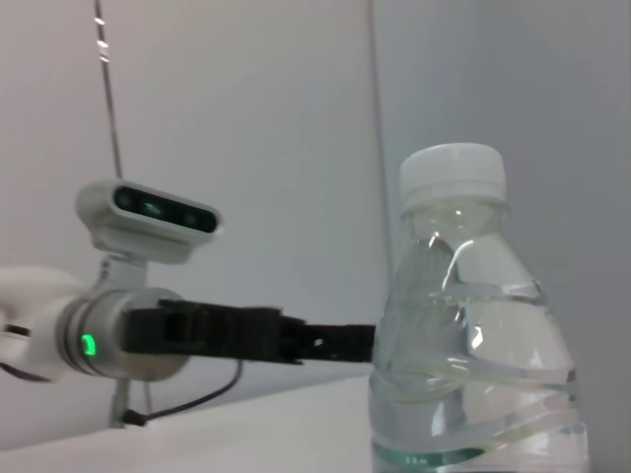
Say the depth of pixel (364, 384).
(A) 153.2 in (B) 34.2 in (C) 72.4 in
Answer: (B) 34.2 in
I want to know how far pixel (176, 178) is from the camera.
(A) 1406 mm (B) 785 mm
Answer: (B) 785 mm
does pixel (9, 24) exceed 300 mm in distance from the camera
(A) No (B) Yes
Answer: (B) Yes
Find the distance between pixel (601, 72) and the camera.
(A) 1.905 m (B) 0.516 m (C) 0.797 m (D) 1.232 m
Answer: (B) 0.516 m
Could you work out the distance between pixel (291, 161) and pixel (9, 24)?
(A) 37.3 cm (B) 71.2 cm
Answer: (A) 37.3 cm
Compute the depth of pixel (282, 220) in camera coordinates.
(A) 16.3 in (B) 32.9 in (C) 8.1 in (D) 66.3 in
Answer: (B) 32.9 in
